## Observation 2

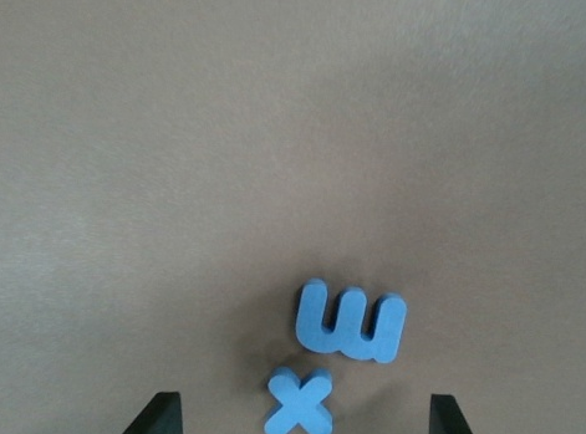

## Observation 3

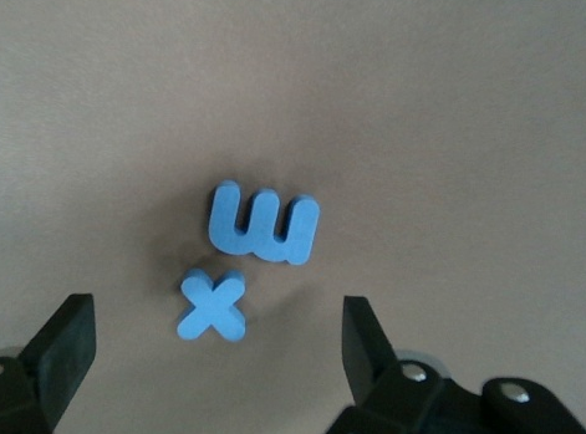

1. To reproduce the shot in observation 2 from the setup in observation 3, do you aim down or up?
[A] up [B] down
[A]
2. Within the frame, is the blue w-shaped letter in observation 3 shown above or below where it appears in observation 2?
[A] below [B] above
[B]
